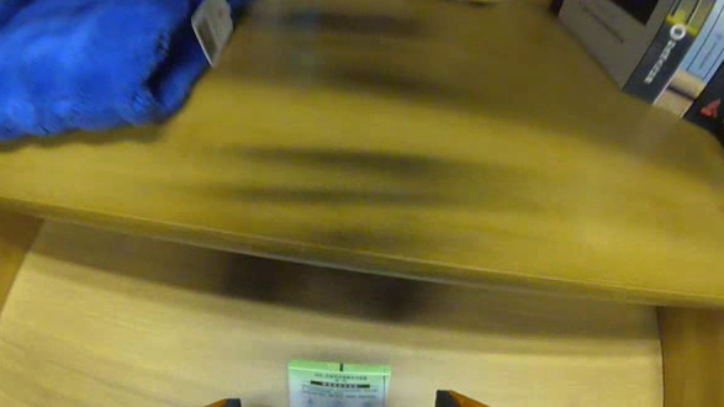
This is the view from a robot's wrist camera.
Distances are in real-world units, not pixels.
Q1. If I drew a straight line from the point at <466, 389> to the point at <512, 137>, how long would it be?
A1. 15.7 cm

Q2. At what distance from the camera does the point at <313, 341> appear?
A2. 21.1 cm

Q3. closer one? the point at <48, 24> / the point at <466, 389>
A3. The point at <48, 24>

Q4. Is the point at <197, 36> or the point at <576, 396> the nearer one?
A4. The point at <197, 36>

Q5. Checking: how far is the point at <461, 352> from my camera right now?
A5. 21.6 cm

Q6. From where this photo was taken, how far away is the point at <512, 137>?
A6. 17.7 cm

